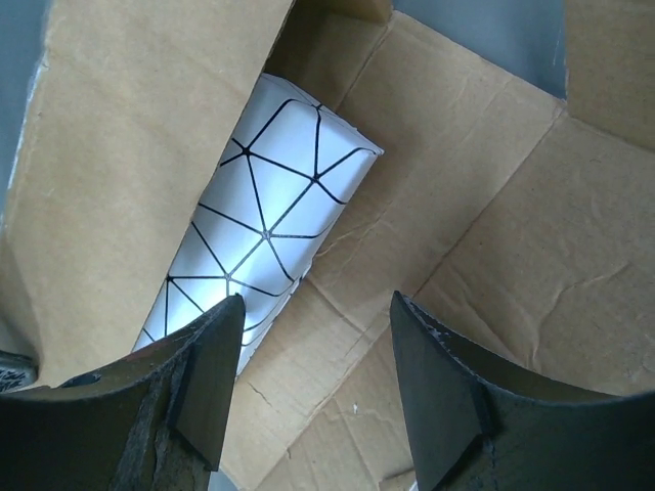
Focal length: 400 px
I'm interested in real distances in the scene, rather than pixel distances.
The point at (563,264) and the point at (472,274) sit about 3.2 cm from each other.
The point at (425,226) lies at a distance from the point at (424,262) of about 1.5 cm.
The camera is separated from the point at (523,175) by 14.4 cm.
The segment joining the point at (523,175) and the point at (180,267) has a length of 13.2 cm.
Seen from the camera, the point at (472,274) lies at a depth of 15.7 cm.
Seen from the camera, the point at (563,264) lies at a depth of 14.4 cm.
